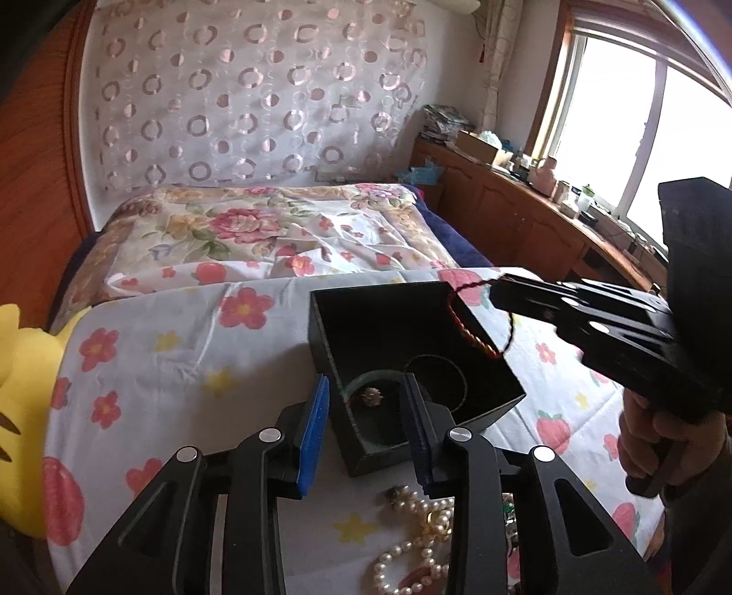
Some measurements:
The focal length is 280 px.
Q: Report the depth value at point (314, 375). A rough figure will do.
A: Estimated at 22 cm.
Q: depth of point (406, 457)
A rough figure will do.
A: The camera is 16 cm from point (406, 457).
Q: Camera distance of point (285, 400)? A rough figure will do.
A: Roughly 20 cm from the viewpoint.
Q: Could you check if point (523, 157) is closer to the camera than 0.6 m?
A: no
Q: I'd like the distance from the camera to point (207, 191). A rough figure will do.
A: Roughly 101 cm from the viewpoint.
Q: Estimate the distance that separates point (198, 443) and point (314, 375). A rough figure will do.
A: It's about 11 cm.
